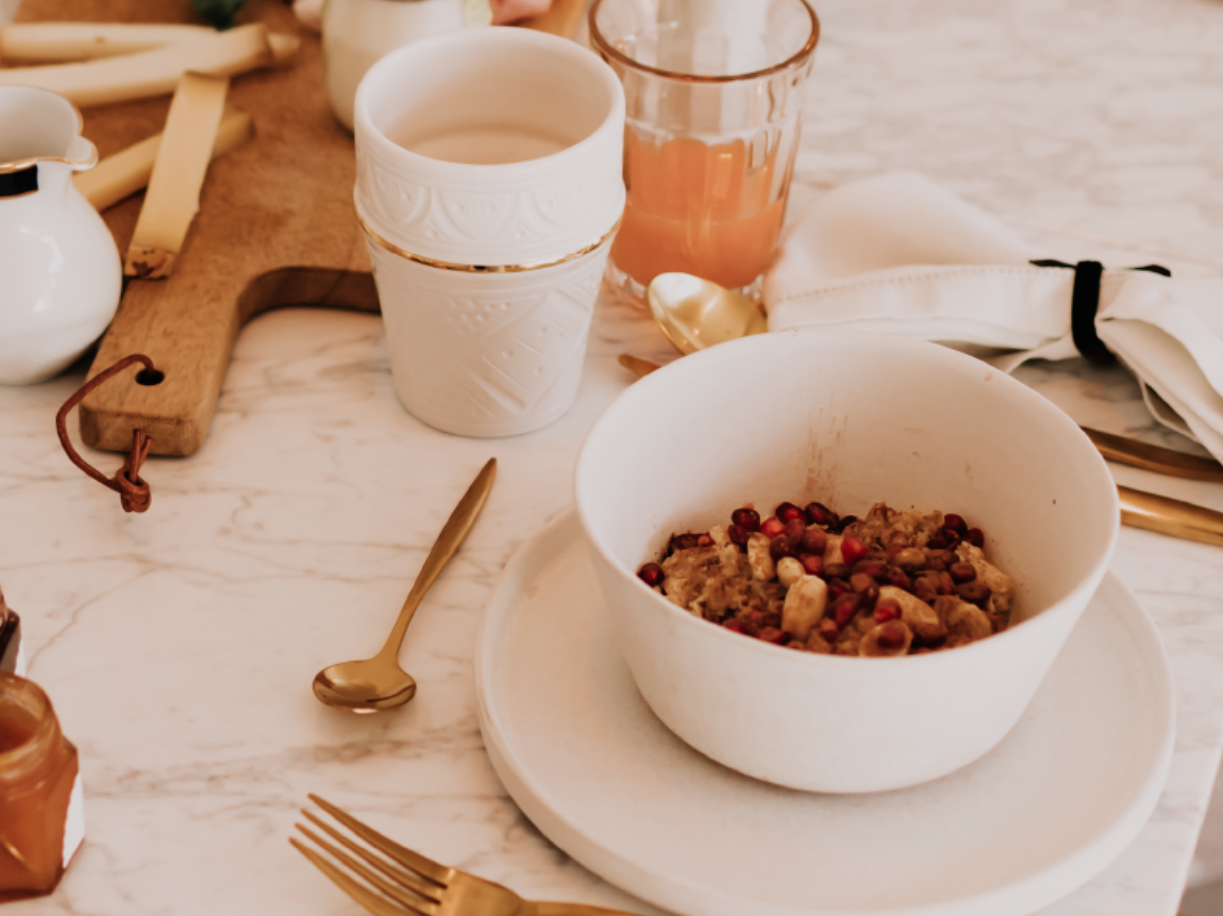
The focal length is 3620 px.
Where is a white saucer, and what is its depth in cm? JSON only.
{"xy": [801, 831], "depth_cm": 95.0}
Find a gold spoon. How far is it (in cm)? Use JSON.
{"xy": [1143, 511], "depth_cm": 106.0}
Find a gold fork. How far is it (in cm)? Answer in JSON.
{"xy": [503, 915], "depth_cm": 94.1}
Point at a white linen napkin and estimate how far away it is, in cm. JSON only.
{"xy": [1172, 338], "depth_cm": 106.3}
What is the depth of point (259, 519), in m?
1.07
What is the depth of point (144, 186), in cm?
119.2
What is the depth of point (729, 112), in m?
1.11
